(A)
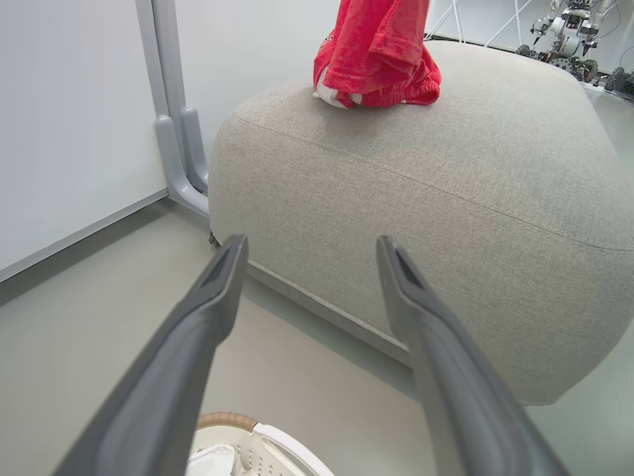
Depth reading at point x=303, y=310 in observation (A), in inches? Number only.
24.4

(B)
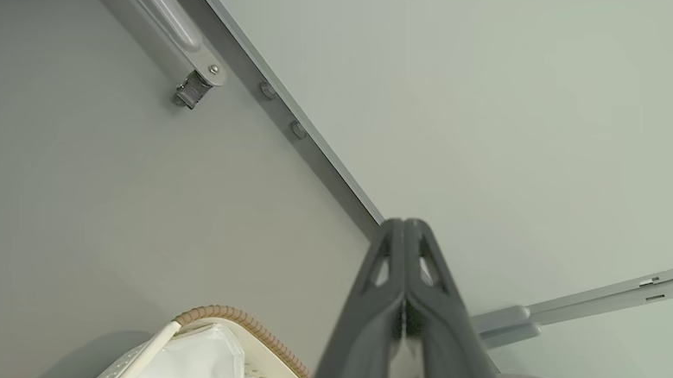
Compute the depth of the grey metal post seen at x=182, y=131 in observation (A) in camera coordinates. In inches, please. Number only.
28.5

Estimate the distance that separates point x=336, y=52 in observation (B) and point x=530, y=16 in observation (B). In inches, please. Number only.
12.4

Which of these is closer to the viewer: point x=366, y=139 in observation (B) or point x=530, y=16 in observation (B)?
point x=530, y=16 in observation (B)

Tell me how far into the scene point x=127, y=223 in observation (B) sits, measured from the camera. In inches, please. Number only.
22.5

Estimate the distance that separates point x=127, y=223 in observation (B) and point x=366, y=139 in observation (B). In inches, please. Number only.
16.8

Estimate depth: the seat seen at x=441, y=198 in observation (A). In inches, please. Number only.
13.9

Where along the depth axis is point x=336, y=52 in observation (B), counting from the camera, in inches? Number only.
29.2

